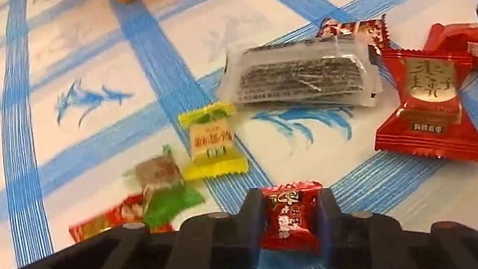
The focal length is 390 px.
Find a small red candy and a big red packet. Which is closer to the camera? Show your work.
Small red candy: pixel (290, 230), depth ≈ 13.5 cm
Big red packet: pixel (429, 103), depth ≈ 17.1 cm
Comparison: 13.5 < 17.1
Closer: small red candy
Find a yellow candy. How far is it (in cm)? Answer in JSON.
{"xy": [211, 142], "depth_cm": 19.2}
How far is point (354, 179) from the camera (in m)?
0.181
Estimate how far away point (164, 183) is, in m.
0.174
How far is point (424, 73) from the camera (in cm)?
18.3
